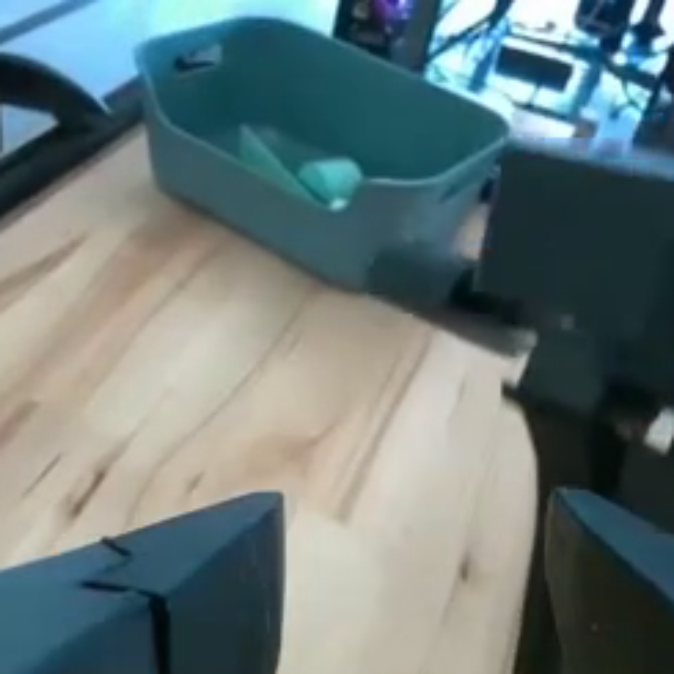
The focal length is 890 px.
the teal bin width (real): 21.0 centimeters
